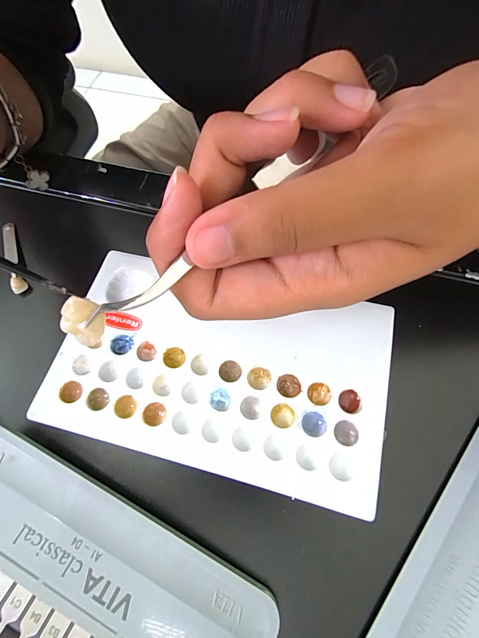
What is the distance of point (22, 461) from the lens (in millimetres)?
127

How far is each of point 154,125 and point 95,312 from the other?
0.380 m

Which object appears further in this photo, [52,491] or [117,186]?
[117,186]

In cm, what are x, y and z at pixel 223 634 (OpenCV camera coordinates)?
(-0.6, 11.1, 11.0)

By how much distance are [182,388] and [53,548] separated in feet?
0.240

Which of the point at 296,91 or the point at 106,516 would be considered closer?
the point at 296,91

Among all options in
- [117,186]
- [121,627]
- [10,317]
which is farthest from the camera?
[10,317]

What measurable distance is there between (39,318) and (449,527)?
0.915 feet

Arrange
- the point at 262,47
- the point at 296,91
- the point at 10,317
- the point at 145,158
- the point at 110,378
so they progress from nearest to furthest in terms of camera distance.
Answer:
the point at 296,91
the point at 110,378
the point at 262,47
the point at 10,317
the point at 145,158

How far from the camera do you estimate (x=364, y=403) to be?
137mm

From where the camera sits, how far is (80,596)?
0.112m

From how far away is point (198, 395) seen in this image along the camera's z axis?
0.142 metres

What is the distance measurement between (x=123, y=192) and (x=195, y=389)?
0.458ft

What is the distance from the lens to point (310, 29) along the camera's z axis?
6.13 inches

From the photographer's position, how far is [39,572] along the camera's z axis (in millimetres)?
114

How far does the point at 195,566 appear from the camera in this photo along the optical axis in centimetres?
11.7

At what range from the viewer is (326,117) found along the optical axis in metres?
0.086

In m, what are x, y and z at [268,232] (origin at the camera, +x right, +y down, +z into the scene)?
(0.007, -0.021, 0.077)

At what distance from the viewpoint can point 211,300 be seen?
92 mm

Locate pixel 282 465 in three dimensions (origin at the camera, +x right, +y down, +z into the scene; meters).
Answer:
(0.018, 0.060, 0.129)

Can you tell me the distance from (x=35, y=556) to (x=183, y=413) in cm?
7.1

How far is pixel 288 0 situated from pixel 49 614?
0.906ft

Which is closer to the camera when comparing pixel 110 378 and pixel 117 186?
pixel 110 378
